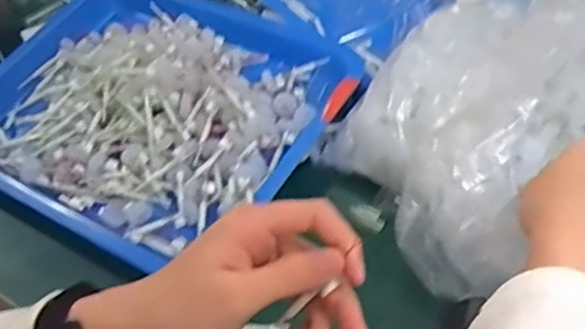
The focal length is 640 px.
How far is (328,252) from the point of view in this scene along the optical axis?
1.025 feet

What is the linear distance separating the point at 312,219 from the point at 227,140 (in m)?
0.232

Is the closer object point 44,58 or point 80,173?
point 80,173

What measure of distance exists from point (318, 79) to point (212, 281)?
306mm

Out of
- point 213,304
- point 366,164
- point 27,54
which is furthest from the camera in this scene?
point 27,54

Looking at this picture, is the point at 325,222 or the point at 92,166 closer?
the point at 325,222

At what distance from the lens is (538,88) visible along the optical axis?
50.9 cm

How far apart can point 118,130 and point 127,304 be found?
0.268 m

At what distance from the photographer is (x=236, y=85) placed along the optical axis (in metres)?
0.574

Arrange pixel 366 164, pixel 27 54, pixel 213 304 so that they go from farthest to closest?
pixel 27 54
pixel 366 164
pixel 213 304

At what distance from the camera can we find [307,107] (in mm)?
565

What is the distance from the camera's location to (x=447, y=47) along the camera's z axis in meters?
0.507

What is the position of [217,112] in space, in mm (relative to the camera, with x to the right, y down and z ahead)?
(-64, -45, 554)

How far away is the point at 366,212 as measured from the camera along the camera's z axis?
50.6 centimetres

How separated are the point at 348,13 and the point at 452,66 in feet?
0.579

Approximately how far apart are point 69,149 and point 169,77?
0.105 metres

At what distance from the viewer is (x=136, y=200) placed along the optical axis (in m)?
0.523

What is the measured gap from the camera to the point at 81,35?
2.169 ft

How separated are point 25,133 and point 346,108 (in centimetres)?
28.8

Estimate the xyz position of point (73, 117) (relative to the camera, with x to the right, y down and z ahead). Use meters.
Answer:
(-0.189, -0.041, 0.564)

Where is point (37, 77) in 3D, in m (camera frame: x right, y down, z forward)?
(-0.247, -0.085, 0.633)

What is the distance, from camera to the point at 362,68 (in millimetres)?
551
